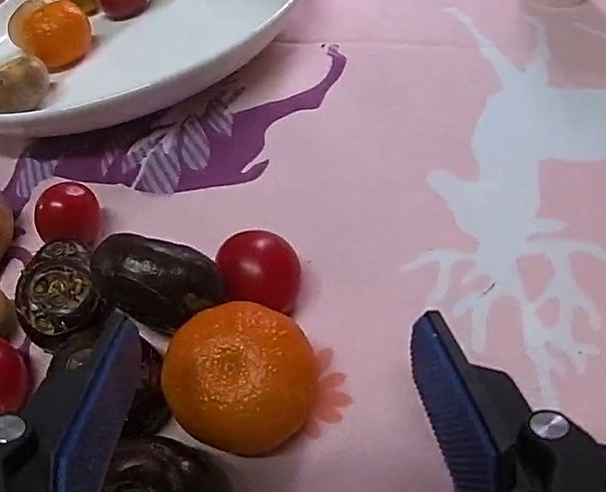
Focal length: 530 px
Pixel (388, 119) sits 24.4cm from the camera.
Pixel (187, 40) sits 30.8cm from the camera.
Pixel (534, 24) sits 28.4cm from the camera.
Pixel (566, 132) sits 22.1cm from the camera.
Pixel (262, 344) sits 14.4cm from the camera.
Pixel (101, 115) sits 23.4cm from the camera.
